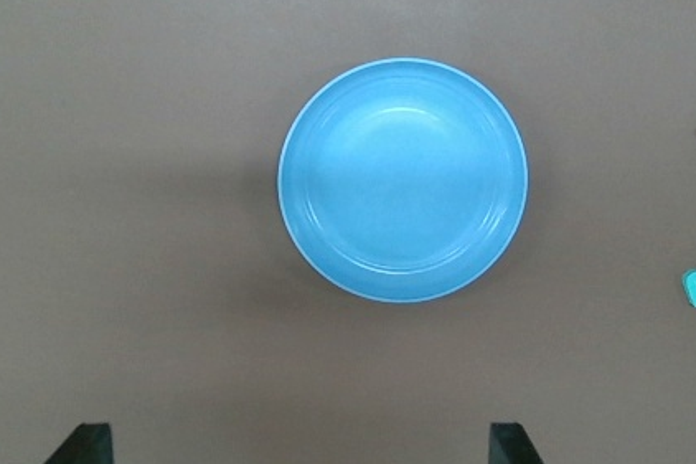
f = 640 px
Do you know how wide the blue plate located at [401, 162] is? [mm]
196 mm

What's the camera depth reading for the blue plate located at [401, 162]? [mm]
520 mm

